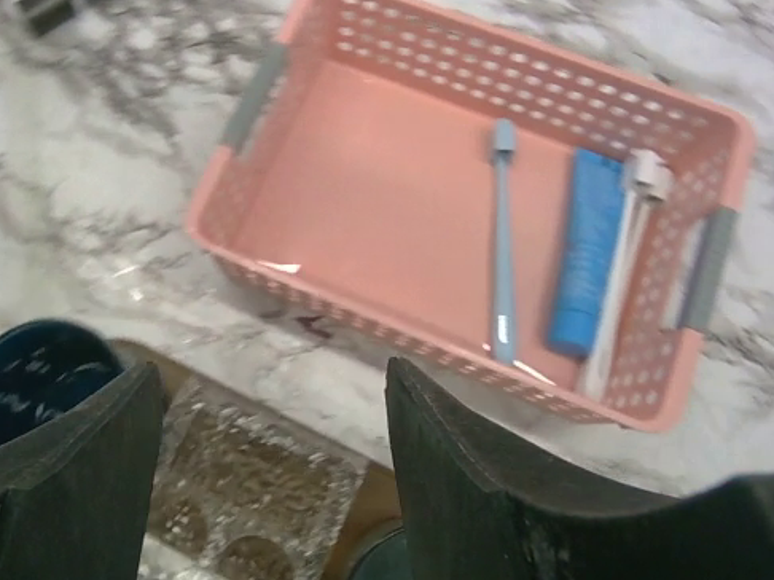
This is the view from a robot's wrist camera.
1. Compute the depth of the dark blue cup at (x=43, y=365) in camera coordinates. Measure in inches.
~14 inches
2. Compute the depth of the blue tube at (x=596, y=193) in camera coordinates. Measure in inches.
~17 inches
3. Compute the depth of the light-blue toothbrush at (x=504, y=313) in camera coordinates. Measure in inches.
~16 inches
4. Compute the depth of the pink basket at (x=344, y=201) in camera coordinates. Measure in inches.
~18 inches
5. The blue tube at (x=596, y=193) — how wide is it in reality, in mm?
~31 millimetres
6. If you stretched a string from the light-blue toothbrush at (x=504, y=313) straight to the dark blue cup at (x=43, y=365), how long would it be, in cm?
~29 centimetres
